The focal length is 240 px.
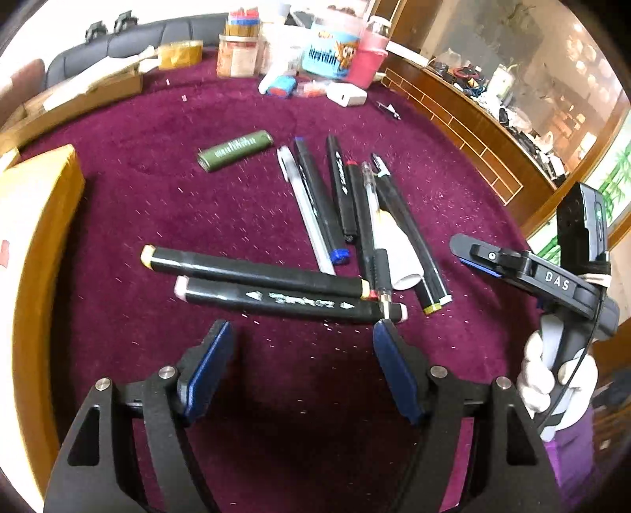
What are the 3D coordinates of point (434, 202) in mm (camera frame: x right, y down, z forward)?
(160, -69, 260)

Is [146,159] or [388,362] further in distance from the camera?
[146,159]

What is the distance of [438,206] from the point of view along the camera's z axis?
0.26 m

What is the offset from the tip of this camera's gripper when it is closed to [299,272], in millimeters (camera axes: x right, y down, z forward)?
(-3, -27, 18)

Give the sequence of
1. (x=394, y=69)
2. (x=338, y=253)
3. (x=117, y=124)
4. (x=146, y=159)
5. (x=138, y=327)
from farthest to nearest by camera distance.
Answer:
(x=394, y=69)
(x=117, y=124)
(x=146, y=159)
(x=338, y=253)
(x=138, y=327)

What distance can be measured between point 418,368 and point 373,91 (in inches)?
21.75

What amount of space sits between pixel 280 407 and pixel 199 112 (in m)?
0.32

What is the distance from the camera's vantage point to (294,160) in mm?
220

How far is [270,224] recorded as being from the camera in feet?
0.59

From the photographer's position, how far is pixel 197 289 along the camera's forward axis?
0.13m

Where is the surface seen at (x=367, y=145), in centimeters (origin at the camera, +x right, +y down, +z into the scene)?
(8.4, -15.1, 28.9)

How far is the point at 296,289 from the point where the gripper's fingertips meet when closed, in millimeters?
23

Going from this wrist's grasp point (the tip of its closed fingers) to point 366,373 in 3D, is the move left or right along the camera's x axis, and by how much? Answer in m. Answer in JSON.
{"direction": "right", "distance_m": 0.039}

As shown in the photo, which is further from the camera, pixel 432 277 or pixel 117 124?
pixel 117 124

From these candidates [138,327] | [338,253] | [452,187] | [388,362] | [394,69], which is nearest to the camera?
[388,362]

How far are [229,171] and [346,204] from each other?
108 millimetres

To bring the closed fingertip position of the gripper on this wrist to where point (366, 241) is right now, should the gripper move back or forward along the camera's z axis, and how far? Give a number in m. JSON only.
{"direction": "forward", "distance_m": 0.045}

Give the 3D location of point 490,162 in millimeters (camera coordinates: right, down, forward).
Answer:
(716, -372, 674)

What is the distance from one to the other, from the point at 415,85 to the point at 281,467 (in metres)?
1.34

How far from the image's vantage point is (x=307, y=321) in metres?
0.15

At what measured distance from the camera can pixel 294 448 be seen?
0.10 m

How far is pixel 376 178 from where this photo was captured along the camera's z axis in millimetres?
227

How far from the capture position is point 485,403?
5.5 centimetres

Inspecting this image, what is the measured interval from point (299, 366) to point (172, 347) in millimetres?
74

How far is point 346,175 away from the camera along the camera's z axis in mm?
212

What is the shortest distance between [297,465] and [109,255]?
0.591 ft

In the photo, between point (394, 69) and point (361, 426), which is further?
point (394, 69)
